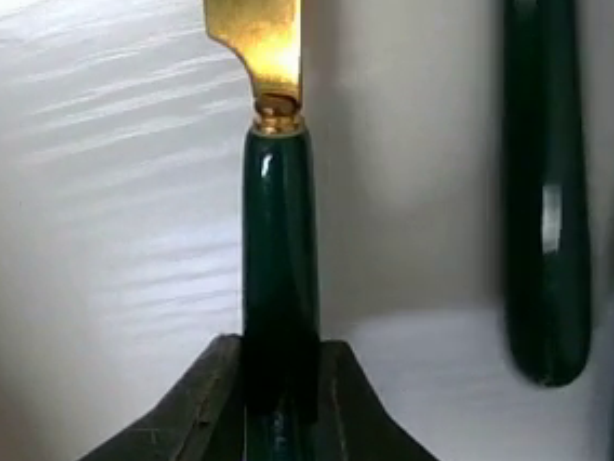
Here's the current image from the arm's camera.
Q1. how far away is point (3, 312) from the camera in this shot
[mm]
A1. 171 mm

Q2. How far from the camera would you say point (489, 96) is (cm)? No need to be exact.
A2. 13 cm

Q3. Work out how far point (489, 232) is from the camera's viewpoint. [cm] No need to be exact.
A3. 14 cm

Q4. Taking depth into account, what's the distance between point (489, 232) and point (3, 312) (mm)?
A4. 98 mm

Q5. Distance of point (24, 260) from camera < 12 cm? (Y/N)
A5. N

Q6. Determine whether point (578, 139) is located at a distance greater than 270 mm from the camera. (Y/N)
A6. N

